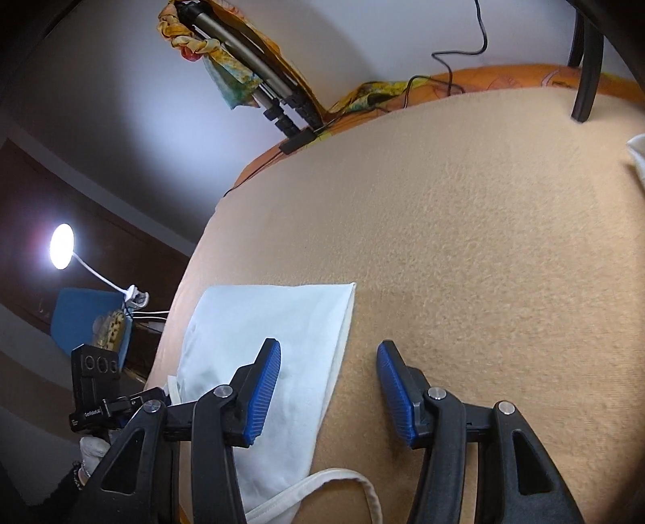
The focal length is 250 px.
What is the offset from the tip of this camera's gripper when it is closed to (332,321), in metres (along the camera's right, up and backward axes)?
(0.004, 0.012, -0.018)

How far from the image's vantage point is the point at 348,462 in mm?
107

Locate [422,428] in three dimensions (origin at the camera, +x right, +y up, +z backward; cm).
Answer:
(3.1, -4.7, -6.4)

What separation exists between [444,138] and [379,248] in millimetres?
112

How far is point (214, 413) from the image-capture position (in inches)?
2.57

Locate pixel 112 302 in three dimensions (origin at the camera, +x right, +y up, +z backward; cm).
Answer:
(-86.7, -9.4, -74.1)

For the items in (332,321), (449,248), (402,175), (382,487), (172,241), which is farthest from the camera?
(172,241)

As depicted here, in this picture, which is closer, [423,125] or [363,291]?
[363,291]

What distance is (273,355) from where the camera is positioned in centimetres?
11.2

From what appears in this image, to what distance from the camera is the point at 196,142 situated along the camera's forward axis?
50.9 centimetres

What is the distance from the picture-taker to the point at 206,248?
1.399ft

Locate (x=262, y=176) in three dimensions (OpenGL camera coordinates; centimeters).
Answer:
(-10.4, 17.4, -38.4)

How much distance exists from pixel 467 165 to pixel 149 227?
5.761ft

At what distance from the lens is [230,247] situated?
33.2 cm

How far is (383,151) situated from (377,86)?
15.9 cm

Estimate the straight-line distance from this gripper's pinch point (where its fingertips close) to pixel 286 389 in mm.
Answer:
39

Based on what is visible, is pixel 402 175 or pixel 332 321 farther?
pixel 402 175

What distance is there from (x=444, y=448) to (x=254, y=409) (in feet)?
0.205

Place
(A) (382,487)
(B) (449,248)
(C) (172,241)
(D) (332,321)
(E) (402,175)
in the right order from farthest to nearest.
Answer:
(C) (172,241) → (E) (402,175) → (D) (332,321) → (B) (449,248) → (A) (382,487)

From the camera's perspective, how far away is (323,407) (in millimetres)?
128

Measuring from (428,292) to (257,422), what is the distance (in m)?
0.103

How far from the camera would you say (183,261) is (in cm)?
151.4

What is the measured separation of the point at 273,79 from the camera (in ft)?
0.823

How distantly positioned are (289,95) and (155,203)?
116.1 cm

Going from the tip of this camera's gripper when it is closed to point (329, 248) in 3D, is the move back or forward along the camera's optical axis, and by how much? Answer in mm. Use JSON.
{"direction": "forward", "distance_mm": 61}

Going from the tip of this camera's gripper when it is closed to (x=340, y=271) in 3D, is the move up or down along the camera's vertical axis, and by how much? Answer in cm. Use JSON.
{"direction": "up", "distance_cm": 4.2}

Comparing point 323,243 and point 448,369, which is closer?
point 448,369
